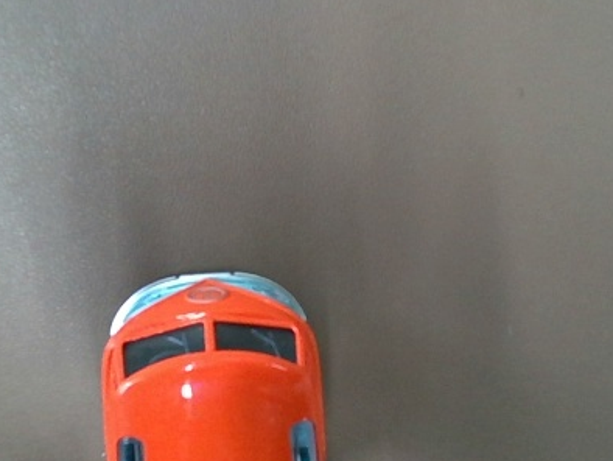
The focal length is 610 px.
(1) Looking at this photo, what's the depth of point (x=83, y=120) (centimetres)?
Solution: 15.3cm.
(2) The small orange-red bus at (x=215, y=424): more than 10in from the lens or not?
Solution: No.
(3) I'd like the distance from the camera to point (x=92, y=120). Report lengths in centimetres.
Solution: 15.3cm.
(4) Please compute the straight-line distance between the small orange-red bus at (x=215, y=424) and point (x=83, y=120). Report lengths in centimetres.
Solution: 8.6cm.
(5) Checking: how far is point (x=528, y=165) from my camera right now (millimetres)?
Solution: 179mm.
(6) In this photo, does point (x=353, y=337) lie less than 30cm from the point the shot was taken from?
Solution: Yes.
